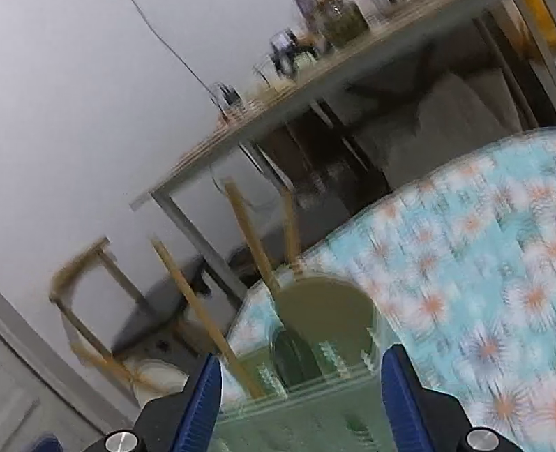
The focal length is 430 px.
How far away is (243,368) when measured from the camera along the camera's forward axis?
0.296m

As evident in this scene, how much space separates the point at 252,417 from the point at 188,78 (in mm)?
2497

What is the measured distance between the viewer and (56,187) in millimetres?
1554

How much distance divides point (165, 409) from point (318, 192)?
1.251 meters

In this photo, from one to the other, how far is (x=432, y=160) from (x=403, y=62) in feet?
2.147

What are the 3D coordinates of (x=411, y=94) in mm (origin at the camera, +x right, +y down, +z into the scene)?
(568, -575, 1734)

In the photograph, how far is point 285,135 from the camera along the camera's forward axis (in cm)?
177.2

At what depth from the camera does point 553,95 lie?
1.299 metres

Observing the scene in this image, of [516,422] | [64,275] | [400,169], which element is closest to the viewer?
[516,422]

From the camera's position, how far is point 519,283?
1.122ft

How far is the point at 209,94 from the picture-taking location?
8.294ft

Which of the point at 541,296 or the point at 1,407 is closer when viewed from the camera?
the point at 541,296

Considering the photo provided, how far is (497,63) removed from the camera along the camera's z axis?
53.10 inches

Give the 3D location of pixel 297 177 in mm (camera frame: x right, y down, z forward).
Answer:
(82, -207, 1827)

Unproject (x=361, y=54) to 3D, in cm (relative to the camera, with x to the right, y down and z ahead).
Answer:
(16.0, -33.8, 78.5)

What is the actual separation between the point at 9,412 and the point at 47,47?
1.631 metres

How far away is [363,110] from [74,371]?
1666 mm

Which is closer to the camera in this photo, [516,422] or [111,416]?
[516,422]

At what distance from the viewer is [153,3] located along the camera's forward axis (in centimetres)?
227.5

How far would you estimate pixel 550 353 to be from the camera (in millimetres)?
267

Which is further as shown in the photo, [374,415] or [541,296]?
[541,296]

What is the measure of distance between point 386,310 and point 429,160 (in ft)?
3.030

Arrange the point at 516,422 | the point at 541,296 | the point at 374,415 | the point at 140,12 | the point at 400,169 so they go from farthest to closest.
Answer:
the point at 140,12
the point at 400,169
the point at 541,296
the point at 516,422
the point at 374,415
